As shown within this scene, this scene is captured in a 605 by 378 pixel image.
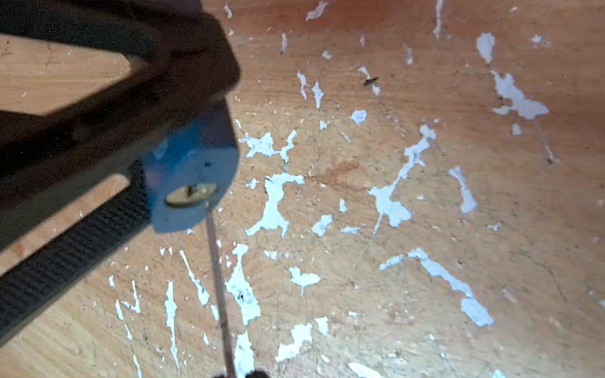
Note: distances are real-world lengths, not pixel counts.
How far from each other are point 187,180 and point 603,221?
12.7 centimetres

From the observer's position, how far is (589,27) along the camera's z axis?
0.16 m

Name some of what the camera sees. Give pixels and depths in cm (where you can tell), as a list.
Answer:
- padlock [189,165]: 8.6 cm
- thin key [218,294]

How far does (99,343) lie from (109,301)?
0.078 feet

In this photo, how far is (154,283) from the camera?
0.26m

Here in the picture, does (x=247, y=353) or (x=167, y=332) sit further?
(x=167, y=332)

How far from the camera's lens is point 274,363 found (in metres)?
0.22

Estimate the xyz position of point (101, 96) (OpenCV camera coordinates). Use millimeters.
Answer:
(-30, -13, 69)

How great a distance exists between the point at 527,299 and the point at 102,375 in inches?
8.84

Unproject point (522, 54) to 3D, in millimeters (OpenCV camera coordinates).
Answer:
(72, -43, 168)

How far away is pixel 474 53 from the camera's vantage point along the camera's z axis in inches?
6.93

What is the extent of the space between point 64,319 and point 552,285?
10.58 inches

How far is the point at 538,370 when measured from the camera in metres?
0.17

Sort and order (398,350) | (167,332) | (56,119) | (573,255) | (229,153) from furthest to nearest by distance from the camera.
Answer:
(167,332)
(398,350)
(573,255)
(229,153)
(56,119)

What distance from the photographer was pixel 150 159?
0.289ft

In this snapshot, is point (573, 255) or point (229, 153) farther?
point (573, 255)

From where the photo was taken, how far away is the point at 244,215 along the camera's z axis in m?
0.23

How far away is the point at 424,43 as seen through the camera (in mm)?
186
